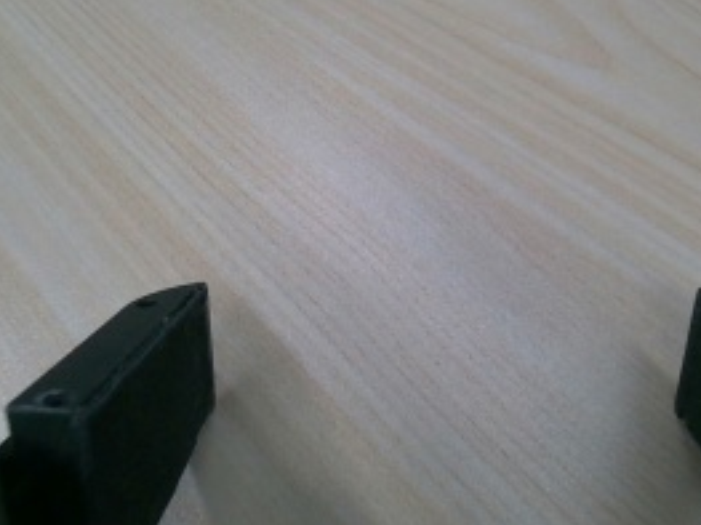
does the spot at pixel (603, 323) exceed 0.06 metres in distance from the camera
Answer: Yes
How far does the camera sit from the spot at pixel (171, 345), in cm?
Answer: Around 7.3 centimetres
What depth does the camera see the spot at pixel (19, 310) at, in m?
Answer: Around 0.116 metres
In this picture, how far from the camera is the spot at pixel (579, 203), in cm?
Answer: Around 12.0 centimetres
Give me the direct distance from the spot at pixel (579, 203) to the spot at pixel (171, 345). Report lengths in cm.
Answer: Around 8.8 centimetres
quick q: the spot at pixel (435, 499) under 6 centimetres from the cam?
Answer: No
